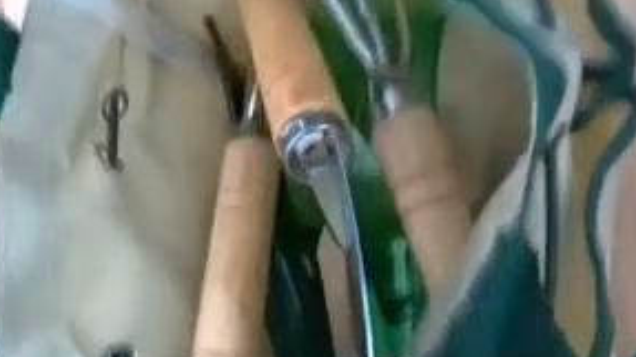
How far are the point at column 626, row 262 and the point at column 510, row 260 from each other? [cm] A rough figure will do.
Approximately 14 cm.
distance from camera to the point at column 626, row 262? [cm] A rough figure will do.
Approximately 23 cm.
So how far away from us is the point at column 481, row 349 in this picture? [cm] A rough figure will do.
Approximately 10 cm.
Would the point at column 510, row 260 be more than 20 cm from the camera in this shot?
No.
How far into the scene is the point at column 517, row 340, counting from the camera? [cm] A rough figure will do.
Approximately 11 cm.
